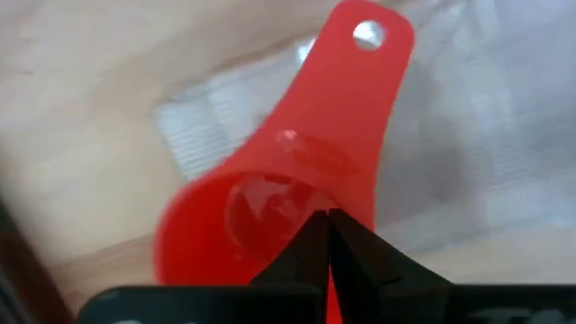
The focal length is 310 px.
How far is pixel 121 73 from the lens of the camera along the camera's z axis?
0.17m

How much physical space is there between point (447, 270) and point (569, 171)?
0.243 feet

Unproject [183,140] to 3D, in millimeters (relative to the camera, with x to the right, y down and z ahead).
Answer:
(-56, -12, 170)

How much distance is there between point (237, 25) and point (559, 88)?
149mm

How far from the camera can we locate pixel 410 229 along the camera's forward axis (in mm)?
160

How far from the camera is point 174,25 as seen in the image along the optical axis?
15.7 cm

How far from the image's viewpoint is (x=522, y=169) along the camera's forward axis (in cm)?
14.3

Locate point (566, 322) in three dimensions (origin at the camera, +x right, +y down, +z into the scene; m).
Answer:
(0.032, 0.019, 0.034)

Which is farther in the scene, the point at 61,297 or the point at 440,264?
the point at 61,297

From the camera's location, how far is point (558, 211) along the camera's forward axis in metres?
0.14

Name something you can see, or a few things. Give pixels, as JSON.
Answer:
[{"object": "red measuring cup", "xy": [275, 214]}, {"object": "handle root", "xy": [348, 201]}]

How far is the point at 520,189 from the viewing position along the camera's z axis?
14.6 cm

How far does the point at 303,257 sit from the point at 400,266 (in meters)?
0.02

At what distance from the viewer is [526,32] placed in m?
0.13

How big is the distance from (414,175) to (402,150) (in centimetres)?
1.4

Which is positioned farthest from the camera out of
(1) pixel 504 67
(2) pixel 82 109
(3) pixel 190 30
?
(2) pixel 82 109

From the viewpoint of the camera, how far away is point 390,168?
0.15 meters

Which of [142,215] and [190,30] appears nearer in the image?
[190,30]
